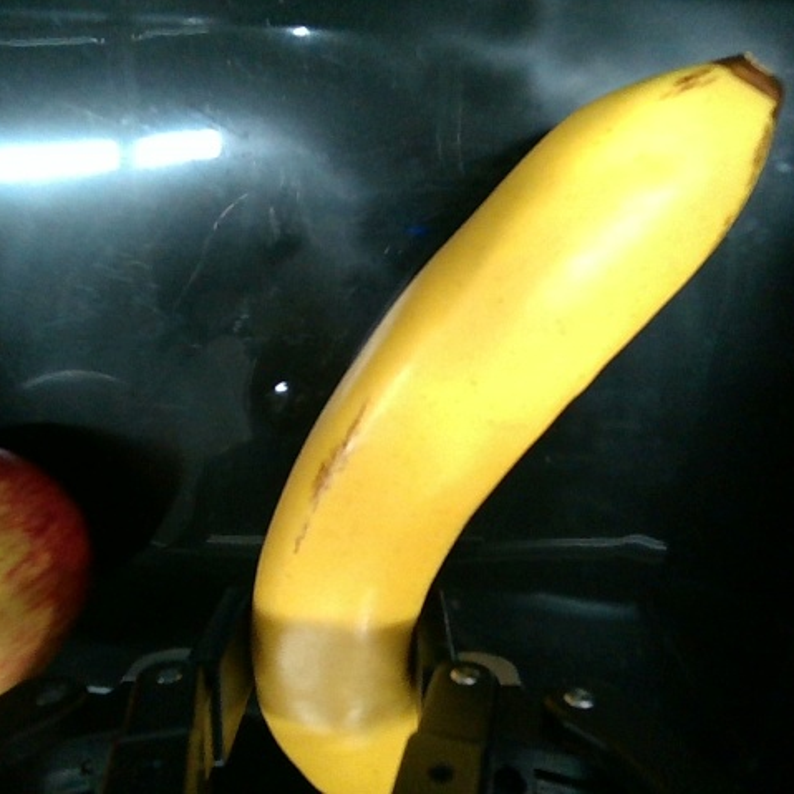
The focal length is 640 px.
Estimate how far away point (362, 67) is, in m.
0.15
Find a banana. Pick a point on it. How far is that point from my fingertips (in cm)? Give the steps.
Where the fingertips would meet: pixel (332, 646), depth ≈ 16.4 cm
Banana: pixel (501, 380), depth ≈ 11.1 cm
Ahead = object depth - fingertip depth = 11.1 - 16.4 = -5.3 cm
Right of the fingertips ≈ 3.2 cm
Down from the fingertips ≈ -6.6 cm
Straight-line distance = √(ahead² + right² + down²) = √((-5.3)² + 3.2² + (-6.6)²) = 9.0 cm
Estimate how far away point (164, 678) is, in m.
0.12
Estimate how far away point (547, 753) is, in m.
0.10
